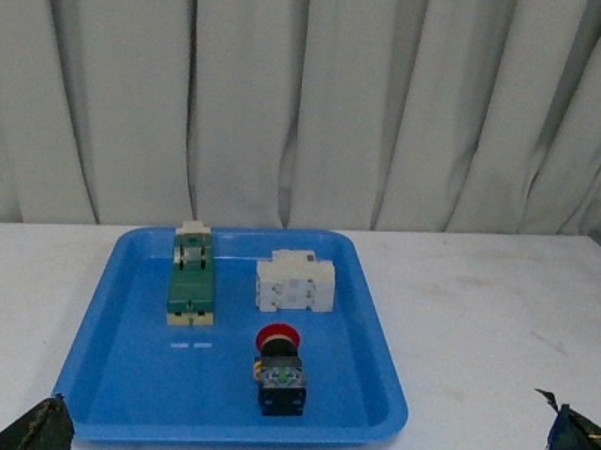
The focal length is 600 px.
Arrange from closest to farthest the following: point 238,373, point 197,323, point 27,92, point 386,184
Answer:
point 238,373 < point 197,323 < point 27,92 < point 386,184

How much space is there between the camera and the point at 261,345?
0.497m

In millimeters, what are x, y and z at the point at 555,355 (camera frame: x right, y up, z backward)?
(234, -121, -557)

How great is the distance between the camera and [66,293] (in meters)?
0.589

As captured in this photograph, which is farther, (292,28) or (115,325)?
(292,28)

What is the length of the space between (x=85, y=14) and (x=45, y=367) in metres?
0.345

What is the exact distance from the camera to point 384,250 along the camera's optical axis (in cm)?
71.9

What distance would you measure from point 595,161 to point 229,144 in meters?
0.421

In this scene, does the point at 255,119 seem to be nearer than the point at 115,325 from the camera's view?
No

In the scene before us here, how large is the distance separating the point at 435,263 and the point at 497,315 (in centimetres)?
10.8

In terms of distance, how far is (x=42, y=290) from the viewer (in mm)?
592

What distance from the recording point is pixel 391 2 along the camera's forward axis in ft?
2.002

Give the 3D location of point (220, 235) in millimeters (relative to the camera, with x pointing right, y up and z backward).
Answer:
(-93, -13, -685)

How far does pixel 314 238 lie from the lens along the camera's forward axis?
0.691m

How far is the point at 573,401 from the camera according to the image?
1.644 feet

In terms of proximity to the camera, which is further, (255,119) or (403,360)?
(255,119)

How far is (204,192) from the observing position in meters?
0.699

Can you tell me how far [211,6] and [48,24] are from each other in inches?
6.49

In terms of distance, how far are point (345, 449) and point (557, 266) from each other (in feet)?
1.333

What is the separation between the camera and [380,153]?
0.703m

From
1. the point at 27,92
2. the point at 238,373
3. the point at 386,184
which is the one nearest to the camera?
the point at 238,373

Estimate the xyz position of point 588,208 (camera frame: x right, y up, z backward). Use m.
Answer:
(0.351, 0.018, -0.761)

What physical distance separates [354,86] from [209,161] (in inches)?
7.03
